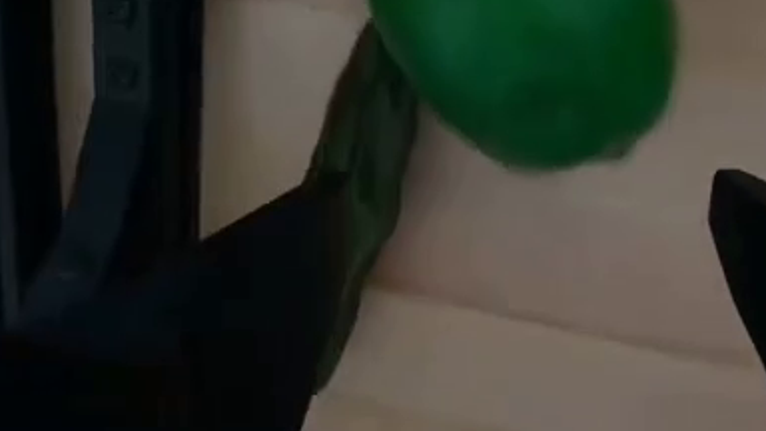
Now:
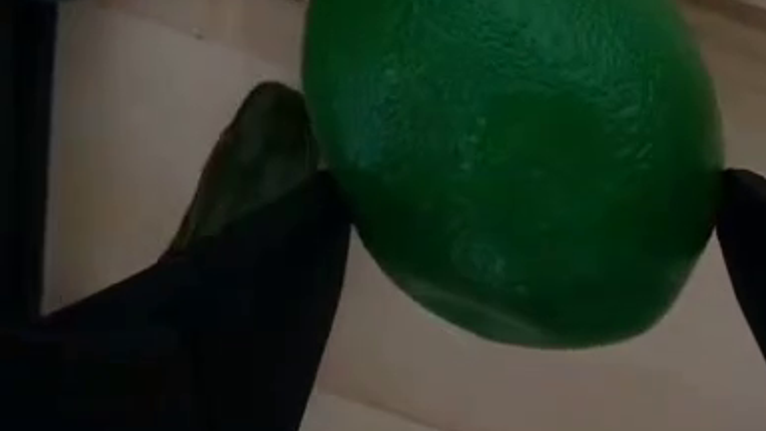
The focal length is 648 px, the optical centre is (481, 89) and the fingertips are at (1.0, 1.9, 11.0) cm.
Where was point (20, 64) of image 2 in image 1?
[184, 46]
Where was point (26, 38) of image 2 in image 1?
[187, 25]
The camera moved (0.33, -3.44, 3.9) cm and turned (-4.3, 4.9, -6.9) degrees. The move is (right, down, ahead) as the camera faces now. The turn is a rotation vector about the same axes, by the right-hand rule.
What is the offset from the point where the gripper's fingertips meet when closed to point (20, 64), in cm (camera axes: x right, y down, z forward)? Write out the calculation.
In image 1: (184, 46)
Lens distortion: small
Without the rotation = (184, 46) rotated by (4.3, -4.9, 6.9) degrees = (122, -47)
Disparity in y = -47 - 64 = -111 px
Pixels from centre = -47 - 89 = -136 px
Depth = (focal length · move down - pixels from centre · move ahead) / disparity = (648 · (-3.44) - (-136) · 3.9) / (-111) = (-2229.12 - (-530.4)) / (-111) = -1698.72 / (-111) = 15.3 cm
Right of the camera = (x - centre x) · depth / focal length = (20 - 481) · 15.3 / 648 = -10.9 cm
Down from the camera = (y - centre y) · depth / focal length = (64 - 89) · 15.3 / 648 = -0.6 cm
From the fingertips = (right, down, depth) - fingertips = (-10.9, -0.6, 15.3) - (1.0, 1.9, 11.0) = (-11.9, -2.5, 4.3) cm
Between the fingers? no
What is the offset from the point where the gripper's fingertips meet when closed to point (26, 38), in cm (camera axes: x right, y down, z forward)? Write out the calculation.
In image 1: (187, 25)
Lens distortion: small
Without the rotation = (187, 25) rotated by (4.3, -4.9, 6.9) degrees = (127, -69)
Disparity in y = -69 - 38 = -107 px
Pixels from centre = -69 - 89 = -158 px
Depth = (focal length · move down - pixels from centre · move ahead) / disparity = (648 · (-3.44) - (-158) · 3.9) / (-107) = (-2229.12 - (-616.2)) / (-107) = -1612.92 / (-107) = 15.1 cm
Right of the camera ≈ -10.8 cm
Down from the camera ≈ -1.2 cm
From the fingertips = (right, down, depth) - fingertips = (-10.8, -1.2, 15.1) - (1.0, 1.9, 11.0) = (-11.8, -3.1, 4.1) cm
Between the fingers? no
